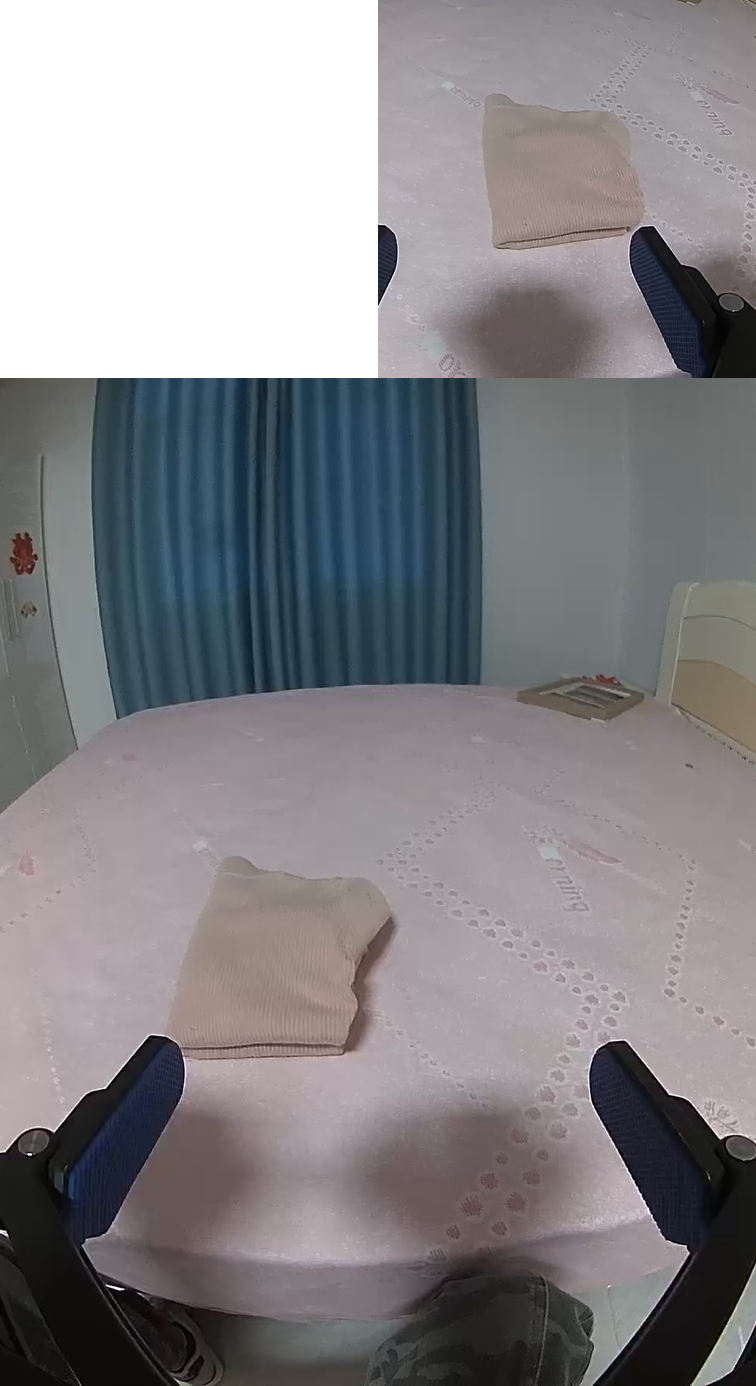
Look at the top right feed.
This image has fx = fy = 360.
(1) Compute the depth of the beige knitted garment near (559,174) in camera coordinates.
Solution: 0.453 m.
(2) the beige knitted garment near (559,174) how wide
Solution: 0.198 m.
